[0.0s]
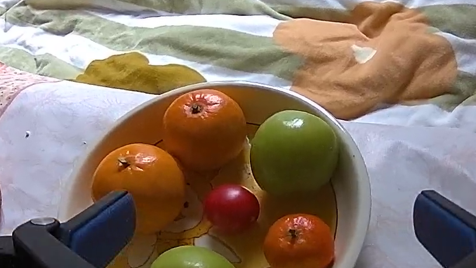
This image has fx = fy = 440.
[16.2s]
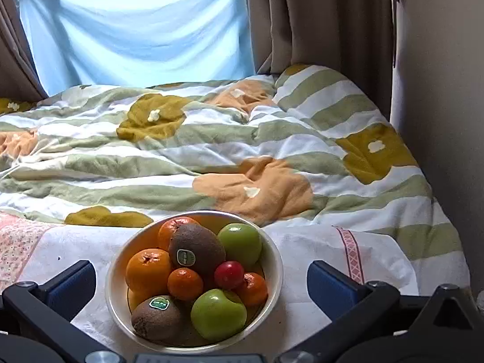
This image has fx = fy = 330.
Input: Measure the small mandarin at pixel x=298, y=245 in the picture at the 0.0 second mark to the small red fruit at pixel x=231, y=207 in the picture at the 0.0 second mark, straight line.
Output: About 5.1 cm
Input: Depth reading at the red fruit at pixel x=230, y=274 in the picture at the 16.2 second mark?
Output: About 32.3 cm
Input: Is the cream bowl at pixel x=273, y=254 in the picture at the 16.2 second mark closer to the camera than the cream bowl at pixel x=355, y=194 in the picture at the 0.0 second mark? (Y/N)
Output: N
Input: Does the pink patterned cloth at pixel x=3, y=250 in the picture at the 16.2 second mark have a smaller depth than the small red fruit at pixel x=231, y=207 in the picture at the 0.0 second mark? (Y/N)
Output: N
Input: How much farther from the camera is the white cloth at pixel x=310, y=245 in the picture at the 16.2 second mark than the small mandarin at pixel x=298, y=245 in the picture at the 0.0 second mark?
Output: 17.6 cm
